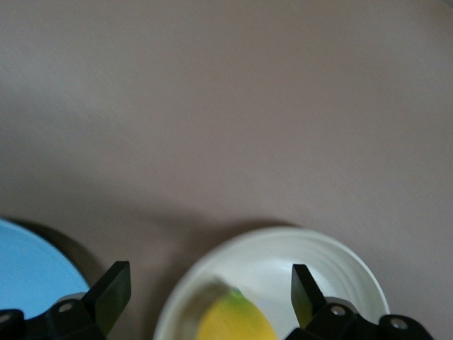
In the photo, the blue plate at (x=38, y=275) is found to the left of the gripper.
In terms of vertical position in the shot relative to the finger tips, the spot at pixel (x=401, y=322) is further down.
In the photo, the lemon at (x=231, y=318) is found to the right of the gripper.
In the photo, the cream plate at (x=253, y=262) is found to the right of the gripper.
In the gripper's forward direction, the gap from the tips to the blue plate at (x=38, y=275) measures 3 cm.
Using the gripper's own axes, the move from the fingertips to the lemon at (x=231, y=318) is 1 cm to the right, 4 cm down and 2 cm forward.
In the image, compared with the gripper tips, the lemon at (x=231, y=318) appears lower.
